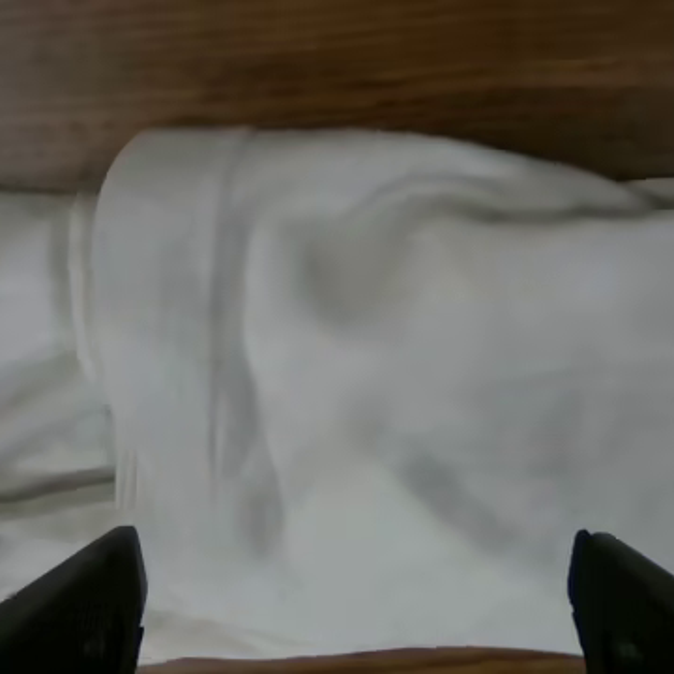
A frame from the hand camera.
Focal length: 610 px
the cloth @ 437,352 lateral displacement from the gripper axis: Right: 17 mm.
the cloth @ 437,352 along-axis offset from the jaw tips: 71 mm.
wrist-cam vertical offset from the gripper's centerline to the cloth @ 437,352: Up: 1 mm.
